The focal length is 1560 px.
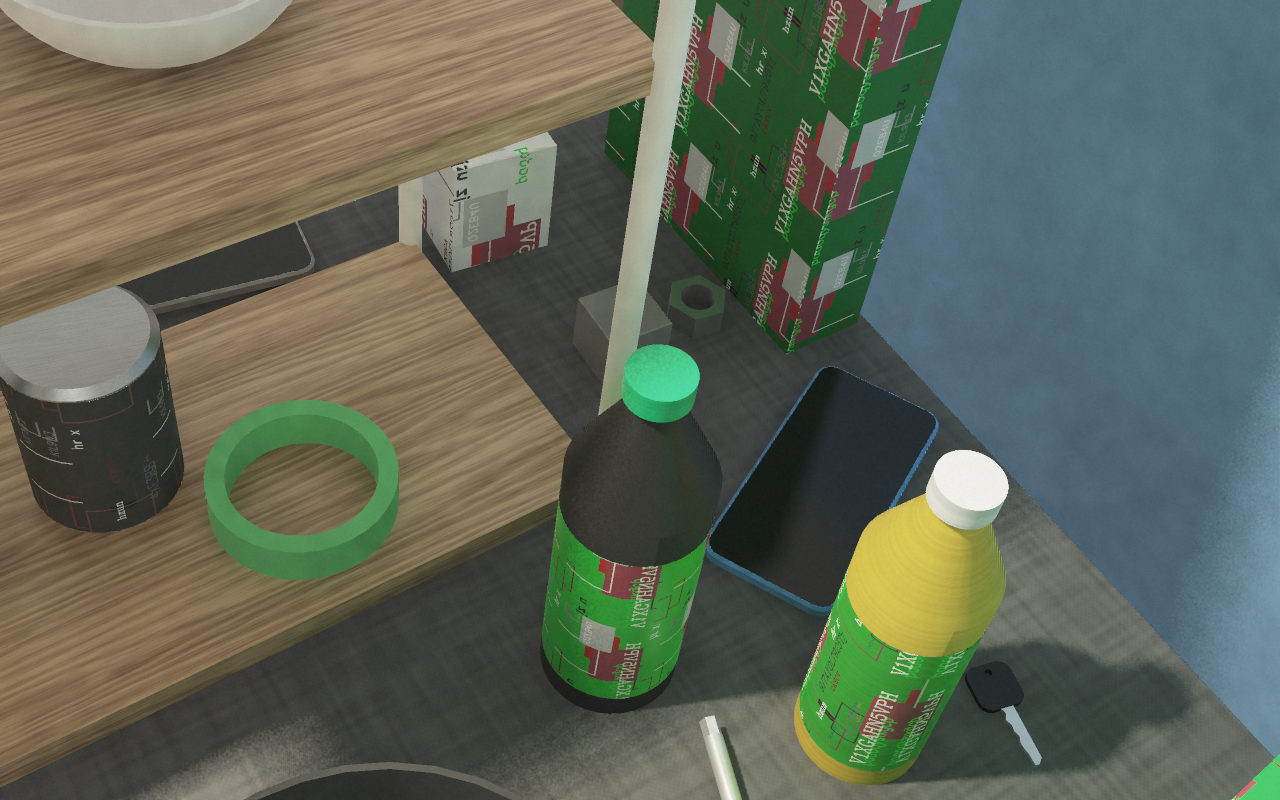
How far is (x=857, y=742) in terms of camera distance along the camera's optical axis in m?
0.723

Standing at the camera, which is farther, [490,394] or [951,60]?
[951,60]

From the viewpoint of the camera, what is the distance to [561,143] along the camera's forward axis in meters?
1.024

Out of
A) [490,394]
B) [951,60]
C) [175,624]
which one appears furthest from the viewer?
[951,60]

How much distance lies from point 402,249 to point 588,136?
0.572 ft

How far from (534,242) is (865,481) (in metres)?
0.253

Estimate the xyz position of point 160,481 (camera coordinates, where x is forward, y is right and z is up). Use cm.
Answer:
(76.7, -23.6, -4.0)

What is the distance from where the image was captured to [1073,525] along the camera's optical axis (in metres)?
1.237

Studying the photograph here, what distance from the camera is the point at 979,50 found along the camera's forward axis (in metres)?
1.131

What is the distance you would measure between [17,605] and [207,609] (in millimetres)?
88

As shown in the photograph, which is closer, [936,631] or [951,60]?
[936,631]

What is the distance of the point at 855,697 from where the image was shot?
0.700 m

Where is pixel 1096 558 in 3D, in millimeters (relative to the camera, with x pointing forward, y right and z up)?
(1227, 359, -125)

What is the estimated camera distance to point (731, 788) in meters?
0.727

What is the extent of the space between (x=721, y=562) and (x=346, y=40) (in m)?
0.348

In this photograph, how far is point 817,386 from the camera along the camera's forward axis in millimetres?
902

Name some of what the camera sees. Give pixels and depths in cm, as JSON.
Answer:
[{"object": "can", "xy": [93, 411], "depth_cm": 70.1}]

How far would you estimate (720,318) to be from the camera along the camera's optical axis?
3.028 feet
